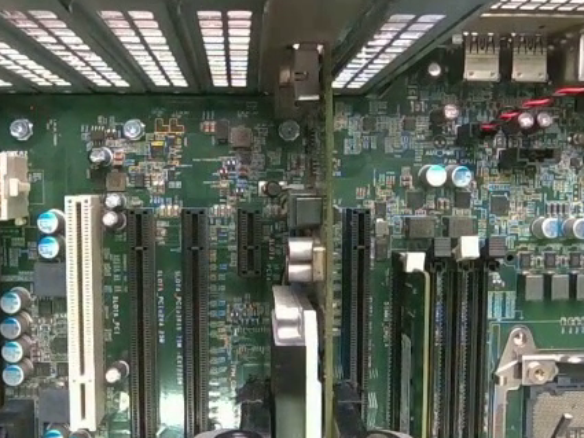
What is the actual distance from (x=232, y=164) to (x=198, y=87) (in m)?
0.032

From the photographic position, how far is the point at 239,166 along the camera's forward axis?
0.206 meters

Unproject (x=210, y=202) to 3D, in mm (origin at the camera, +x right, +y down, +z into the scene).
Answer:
(-31, -6, 206)

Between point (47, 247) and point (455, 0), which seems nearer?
point (455, 0)

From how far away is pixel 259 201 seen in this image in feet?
0.682

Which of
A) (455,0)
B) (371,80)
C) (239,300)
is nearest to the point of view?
(455,0)

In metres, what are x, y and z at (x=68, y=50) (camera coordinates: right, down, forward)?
(-0.058, -0.044, 0.137)

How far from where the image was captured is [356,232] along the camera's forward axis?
0.207 m

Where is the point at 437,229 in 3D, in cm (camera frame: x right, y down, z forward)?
(5.7, 0.4, 21.4)

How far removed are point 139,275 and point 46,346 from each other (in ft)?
0.148

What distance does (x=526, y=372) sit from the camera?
8.54 inches

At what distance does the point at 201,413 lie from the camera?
0.680ft

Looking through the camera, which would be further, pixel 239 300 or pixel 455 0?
pixel 239 300

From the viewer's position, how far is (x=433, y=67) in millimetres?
200

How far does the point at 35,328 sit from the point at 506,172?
0.192 metres

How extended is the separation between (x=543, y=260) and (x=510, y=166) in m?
0.040

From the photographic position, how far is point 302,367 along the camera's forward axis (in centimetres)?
13.6

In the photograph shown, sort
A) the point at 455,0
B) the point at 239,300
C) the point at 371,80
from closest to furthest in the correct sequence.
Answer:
the point at 455,0 < the point at 371,80 < the point at 239,300

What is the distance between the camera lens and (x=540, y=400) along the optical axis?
22.0 centimetres

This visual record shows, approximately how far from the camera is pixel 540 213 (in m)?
0.218

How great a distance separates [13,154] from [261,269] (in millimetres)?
99
